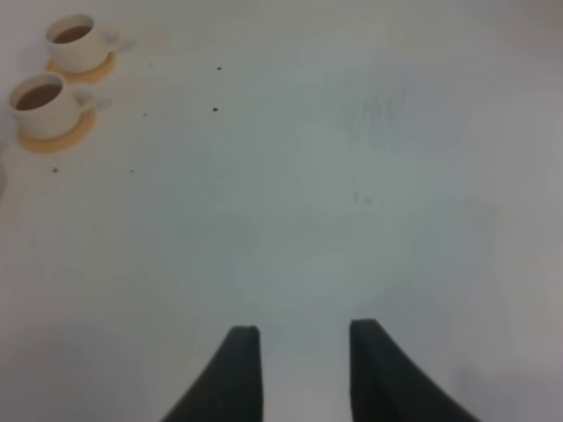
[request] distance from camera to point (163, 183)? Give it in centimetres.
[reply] 33.4 centimeters
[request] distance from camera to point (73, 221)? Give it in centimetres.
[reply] 31.8 centimeters
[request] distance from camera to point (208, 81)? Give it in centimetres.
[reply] 39.2 centimeters
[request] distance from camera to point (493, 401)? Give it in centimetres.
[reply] 24.7 centimeters
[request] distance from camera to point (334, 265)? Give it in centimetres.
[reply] 29.2 centimeters
